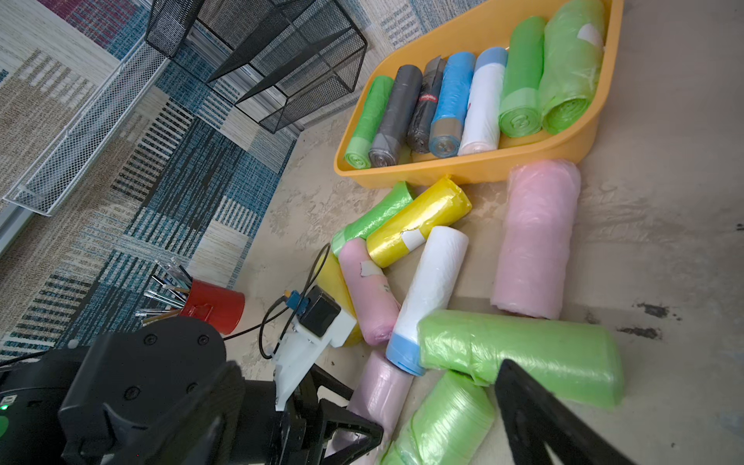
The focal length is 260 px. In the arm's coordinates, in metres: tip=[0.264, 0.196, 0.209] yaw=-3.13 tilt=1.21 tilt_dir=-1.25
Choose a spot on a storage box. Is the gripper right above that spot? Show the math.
Storage box: pixel (463, 170)
Spot straight below the gripper: (516, 414)
Offset right in the picture ~ 0.024 m (measured parallel to the ground, though from here the point appears left of the landing spot)
Offset up in the picture ~ 0.211 m
Picture right, in the arm's axes = (cos(yaw), sin(yaw)) = (cos(-3.13), sin(-3.13)) = (-1.000, -0.012)
Picture up, in the arm's axes = (-sin(yaw), cos(yaw)) = (0.012, -1.000)
Move = offset right * picture right + offset up * picture up = 0.024 * (-1.000, -0.012) + 0.211 * (0.012, -1.000) = (-0.021, -0.211) m
Target = tip + move = (0.264, 0.196) + (-0.021, -0.211) = (0.243, -0.015) m
Length of the move = sqrt((-0.021)**2 + (-0.211)**2) = 0.212 m
Lined up (within 0.02 m)? 0.212 >= 0.02, so no
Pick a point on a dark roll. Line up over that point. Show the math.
Dark roll: pixel (426, 99)
Spot straight below the gripper: (516, 414)
Offset right in the picture ~ 0.003 m
Offset up in the picture ~ 0.368 m
Picture right, in the arm's axes = (cos(yaw), sin(yaw)) = (cos(-3.13), sin(-3.13)) = (-1.000, -0.012)
Picture up, in the arm's axes = (-sin(yaw), cos(yaw)) = (0.012, -1.000)
Move = offset right * picture right + offset up * picture up = 0.003 * (-1.000, -0.012) + 0.368 * (0.012, -1.000) = (0.001, -0.368) m
Target = tip + move = (0.264, 0.196) + (0.001, -0.368) = (0.265, -0.172) m
Length of the move = sqrt(0.001**2 + (-0.368)**2) = 0.368 m
Lined up to begin with (within 0.02 m)? 0.368 >= 0.02, so no
